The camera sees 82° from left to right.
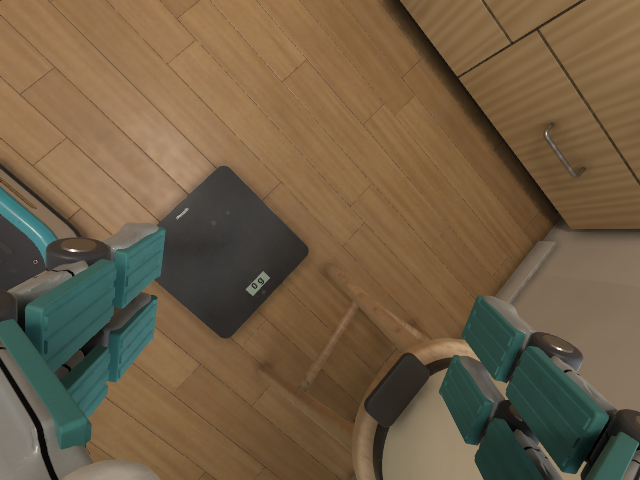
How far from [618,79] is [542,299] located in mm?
553

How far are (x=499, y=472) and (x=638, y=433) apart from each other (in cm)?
4.5

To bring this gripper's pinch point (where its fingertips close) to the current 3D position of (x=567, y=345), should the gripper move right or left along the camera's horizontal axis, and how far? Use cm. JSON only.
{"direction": "right", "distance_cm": 8.0}

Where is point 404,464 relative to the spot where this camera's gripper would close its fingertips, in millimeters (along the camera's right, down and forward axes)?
(104, 239, 295)

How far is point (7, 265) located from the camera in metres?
0.593

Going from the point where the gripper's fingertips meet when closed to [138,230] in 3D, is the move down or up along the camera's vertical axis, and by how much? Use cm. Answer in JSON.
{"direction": "up", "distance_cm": 3.3}

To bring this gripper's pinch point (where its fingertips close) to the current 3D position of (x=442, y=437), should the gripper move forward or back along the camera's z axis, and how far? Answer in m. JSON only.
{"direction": "forward", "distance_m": 0.265}

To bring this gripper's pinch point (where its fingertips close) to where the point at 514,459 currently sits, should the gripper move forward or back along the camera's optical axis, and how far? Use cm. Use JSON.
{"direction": "back", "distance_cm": 3.9}

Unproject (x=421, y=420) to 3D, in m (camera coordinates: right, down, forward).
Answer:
(0.124, 0.221, 0.450)

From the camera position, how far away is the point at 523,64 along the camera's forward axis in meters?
0.797

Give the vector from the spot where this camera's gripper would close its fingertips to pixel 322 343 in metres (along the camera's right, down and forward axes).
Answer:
(0.009, 0.241, 0.816)

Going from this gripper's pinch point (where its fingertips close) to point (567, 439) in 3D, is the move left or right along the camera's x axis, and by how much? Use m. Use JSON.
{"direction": "right", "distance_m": 0.064}

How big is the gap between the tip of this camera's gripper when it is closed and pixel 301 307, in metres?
0.811

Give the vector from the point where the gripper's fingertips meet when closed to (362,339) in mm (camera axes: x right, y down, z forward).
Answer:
(118, 240, 849)

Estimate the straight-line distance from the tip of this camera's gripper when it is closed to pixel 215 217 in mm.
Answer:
752

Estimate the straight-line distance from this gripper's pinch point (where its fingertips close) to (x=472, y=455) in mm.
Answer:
332

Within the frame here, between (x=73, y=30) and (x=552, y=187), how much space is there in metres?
1.222

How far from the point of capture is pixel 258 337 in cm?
91.3

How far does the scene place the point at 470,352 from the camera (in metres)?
0.556

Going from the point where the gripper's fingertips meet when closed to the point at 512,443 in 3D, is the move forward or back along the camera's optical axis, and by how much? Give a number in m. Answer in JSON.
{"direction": "back", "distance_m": 0.035}
